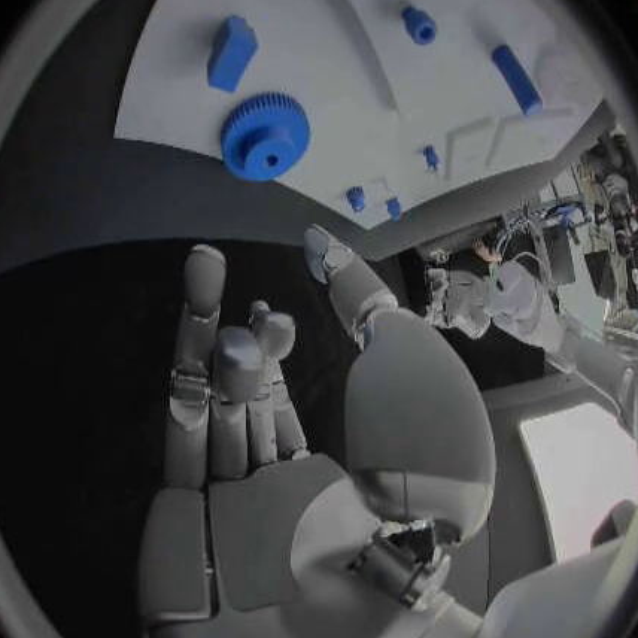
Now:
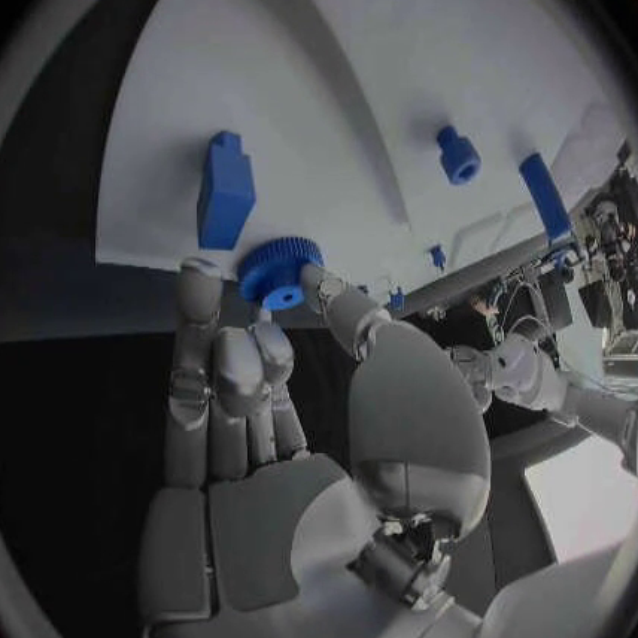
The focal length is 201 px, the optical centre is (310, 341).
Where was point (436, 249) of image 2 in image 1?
[428, 150]
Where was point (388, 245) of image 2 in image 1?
[379, 135]
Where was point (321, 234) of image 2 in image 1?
[314, 114]
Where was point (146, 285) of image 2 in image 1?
[152, 177]
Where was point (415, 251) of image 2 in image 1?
[407, 148]
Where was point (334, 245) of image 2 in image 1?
[327, 128]
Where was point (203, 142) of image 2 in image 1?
[216, 24]
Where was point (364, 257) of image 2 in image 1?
[357, 147]
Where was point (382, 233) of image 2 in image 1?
[372, 119]
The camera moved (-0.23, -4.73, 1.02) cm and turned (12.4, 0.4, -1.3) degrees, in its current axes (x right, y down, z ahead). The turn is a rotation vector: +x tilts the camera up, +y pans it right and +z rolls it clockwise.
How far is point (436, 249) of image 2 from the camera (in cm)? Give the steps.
In image 1: (428, 150)
Lens distortion: too large to triangulate
Depth by eye ≈ 17.5 cm
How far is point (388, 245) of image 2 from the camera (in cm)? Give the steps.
In image 1: (379, 135)
Lens distortion: too large to triangulate
Depth by eye ≈ 15.6 cm
